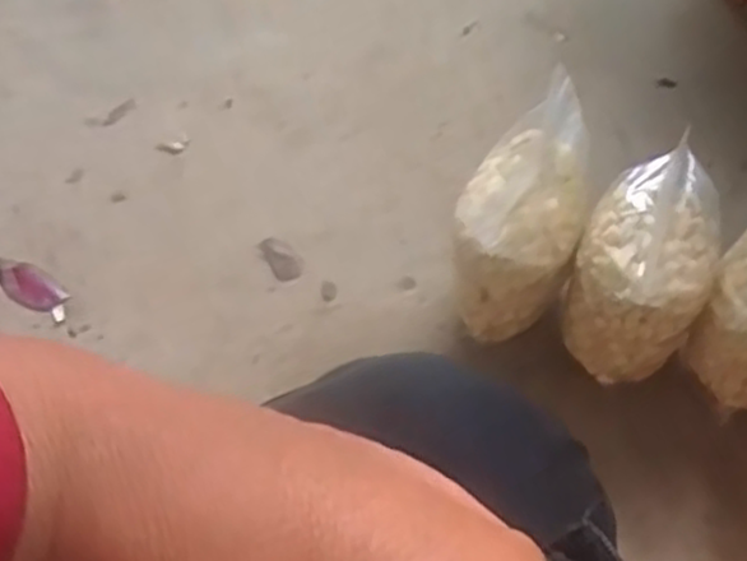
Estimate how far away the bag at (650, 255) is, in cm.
71.9
